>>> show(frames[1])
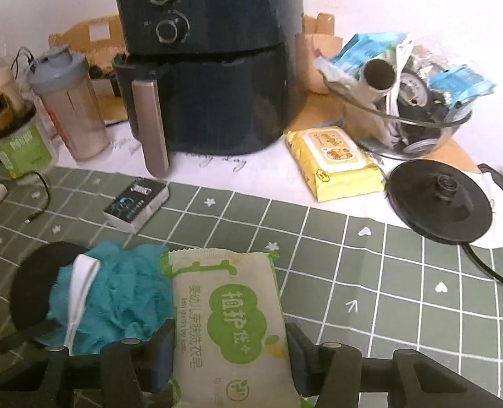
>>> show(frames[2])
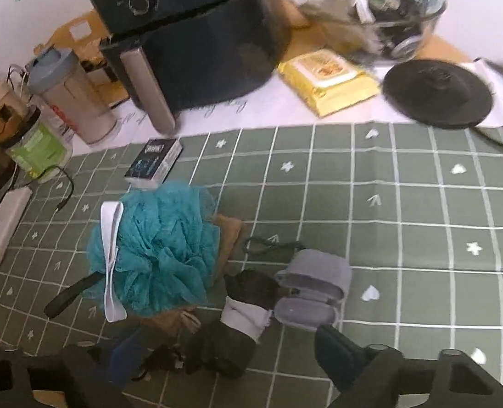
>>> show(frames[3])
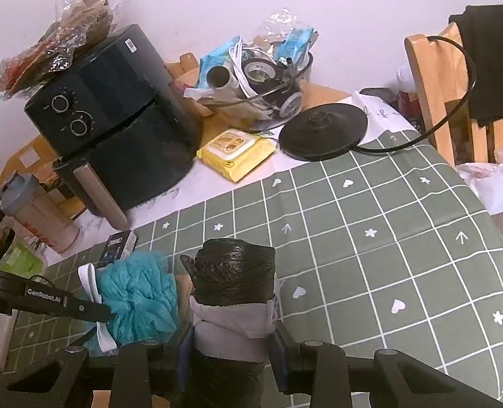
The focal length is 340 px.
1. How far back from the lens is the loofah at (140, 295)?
0.330m
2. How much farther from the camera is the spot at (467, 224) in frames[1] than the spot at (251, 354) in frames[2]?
0.113m
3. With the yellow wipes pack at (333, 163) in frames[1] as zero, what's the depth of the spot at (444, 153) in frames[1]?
0.069m
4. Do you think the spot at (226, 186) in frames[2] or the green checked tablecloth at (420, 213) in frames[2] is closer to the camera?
the green checked tablecloth at (420, 213) in frames[2]
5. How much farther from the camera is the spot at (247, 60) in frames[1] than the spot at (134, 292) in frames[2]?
0.139m
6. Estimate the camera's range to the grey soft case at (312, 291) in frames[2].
0.277m
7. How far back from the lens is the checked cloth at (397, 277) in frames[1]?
0.335m
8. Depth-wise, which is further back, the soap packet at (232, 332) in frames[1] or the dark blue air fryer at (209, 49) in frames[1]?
the dark blue air fryer
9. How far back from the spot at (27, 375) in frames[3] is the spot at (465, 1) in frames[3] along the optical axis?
0.617m
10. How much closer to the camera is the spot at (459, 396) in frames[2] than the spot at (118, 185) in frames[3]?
0.528m
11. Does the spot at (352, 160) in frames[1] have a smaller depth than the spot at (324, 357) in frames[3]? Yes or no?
no
